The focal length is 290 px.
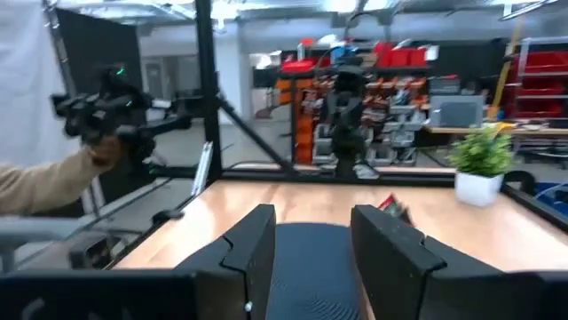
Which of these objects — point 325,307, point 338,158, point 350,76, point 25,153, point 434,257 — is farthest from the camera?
point 25,153

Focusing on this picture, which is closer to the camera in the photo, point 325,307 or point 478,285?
point 478,285

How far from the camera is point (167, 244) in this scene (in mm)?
479

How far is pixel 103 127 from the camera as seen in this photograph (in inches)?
19.88

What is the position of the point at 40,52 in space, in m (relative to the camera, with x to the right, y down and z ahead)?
(-1.738, -0.771, 2.005)

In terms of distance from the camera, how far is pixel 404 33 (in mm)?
3975

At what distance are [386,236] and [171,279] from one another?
55 mm

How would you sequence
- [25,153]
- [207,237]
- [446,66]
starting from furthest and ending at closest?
[446,66] → [25,153] → [207,237]

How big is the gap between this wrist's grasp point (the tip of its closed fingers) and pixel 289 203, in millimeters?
525

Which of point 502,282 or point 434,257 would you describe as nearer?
point 502,282

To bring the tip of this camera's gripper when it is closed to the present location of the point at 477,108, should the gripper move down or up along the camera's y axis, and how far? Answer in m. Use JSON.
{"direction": "up", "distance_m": 0.379}

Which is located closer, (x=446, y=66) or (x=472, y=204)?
(x=472, y=204)

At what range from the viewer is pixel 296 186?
735 mm

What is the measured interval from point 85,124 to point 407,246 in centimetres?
57.4

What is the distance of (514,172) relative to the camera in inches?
26.21

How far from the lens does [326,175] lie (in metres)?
0.767

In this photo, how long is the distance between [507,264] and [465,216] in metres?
0.153

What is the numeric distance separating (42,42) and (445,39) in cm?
450.1

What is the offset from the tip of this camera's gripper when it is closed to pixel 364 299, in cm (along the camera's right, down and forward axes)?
(8.5, 14.9, 23.6)

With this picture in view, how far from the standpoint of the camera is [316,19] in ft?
14.304

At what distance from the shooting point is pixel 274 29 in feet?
14.400

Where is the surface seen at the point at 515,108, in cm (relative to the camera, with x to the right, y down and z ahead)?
(266.8, -60.3, 328.4)

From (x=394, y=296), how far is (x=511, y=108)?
420.7 cm

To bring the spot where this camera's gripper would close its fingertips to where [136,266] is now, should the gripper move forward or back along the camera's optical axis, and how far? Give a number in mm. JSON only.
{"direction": "forward", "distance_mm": 309}

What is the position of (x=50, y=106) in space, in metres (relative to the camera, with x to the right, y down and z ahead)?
(-1.743, -0.404, 2.093)

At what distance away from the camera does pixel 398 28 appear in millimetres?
3983

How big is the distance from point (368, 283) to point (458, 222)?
533 mm
